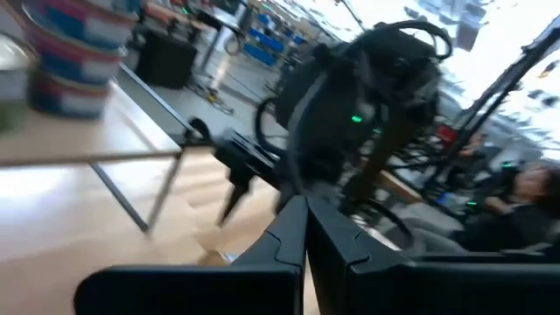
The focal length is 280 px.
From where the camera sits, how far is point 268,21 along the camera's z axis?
4.57m

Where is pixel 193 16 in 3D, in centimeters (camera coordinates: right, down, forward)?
(-117.3, -191.3, 374.7)

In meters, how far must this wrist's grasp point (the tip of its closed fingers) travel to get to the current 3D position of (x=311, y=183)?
0.15

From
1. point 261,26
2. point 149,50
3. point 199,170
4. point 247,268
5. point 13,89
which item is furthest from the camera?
point 261,26

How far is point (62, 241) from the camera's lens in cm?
33.6

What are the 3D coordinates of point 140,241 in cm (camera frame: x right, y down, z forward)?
(-19.8, 11.5, 39.4)

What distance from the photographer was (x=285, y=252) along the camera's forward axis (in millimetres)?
62

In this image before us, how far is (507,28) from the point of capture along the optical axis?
10.722 ft

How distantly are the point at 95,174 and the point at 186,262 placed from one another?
0.700ft

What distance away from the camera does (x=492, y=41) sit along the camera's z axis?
3362 mm

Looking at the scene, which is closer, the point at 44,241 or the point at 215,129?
the point at 44,241

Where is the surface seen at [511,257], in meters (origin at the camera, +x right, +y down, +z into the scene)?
(0.458, 0.195, 0.559)

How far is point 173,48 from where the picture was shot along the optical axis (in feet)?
10.99

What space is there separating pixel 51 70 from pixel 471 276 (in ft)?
1.12

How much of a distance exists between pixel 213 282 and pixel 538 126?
4.19m

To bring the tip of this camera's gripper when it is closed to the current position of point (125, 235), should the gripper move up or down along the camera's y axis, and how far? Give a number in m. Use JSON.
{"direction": "down", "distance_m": 0.086}

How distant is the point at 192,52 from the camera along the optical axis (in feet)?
11.81

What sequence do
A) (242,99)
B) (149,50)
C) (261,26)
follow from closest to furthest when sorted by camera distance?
(149,50), (261,26), (242,99)

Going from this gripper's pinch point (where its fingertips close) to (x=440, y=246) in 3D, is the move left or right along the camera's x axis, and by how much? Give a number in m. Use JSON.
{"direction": "right", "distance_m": 1.180}

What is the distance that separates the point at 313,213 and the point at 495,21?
439.0 centimetres

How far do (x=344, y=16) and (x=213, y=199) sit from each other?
464.3 centimetres

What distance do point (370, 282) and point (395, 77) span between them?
0.24m

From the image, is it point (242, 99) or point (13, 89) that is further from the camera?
point (242, 99)

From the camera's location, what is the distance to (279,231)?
73mm

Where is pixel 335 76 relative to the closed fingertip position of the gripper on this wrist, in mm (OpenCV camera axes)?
(30, -81, 101)

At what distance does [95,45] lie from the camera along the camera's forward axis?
26.5cm

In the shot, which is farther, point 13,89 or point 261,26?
point 261,26
